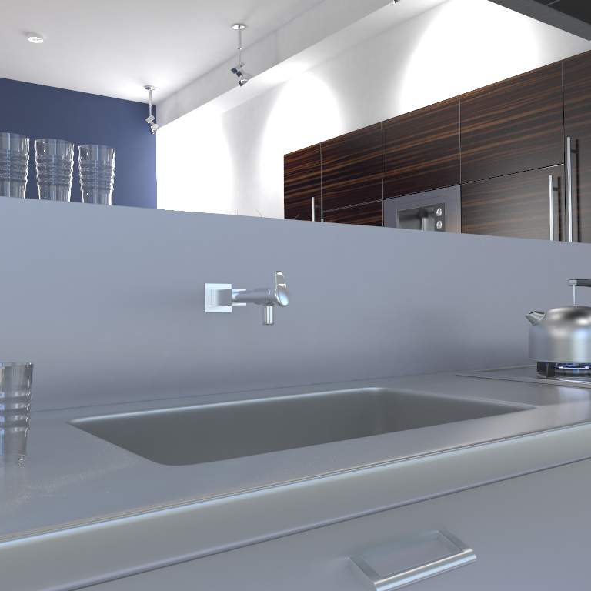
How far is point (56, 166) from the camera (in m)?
1.29
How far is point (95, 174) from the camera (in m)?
1.34
